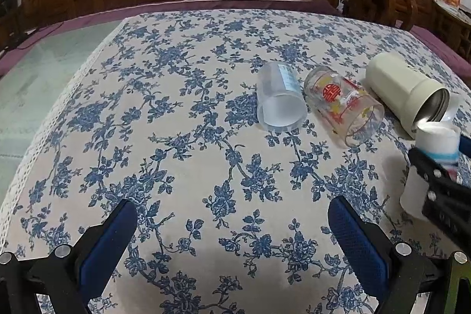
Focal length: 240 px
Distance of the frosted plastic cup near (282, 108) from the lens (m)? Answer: 0.275 metres, roughly.
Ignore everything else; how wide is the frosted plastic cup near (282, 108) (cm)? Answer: 5.3 centimetres wide.
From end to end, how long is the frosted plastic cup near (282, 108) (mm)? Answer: 90 millimetres.
